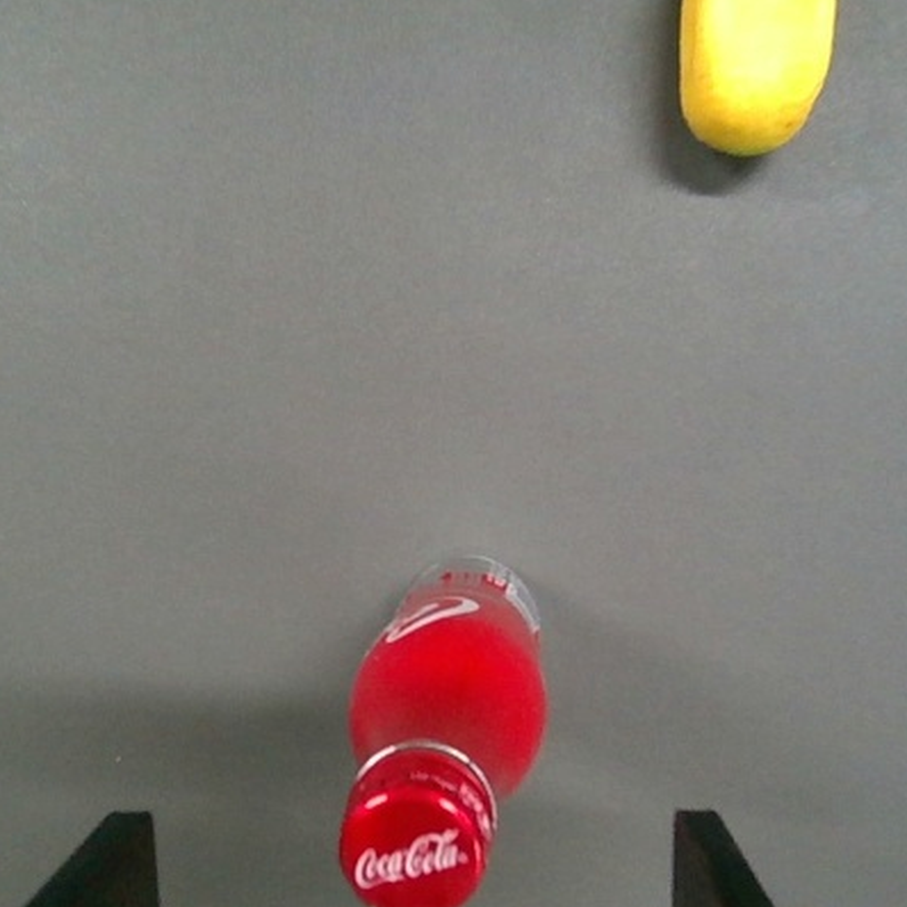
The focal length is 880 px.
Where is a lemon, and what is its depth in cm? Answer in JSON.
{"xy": [760, 60], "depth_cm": 27.0}
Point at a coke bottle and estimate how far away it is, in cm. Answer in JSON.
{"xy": [445, 705], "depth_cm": 19.4}
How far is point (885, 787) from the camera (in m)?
0.34
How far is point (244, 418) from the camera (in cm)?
33.4
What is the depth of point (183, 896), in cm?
35.8
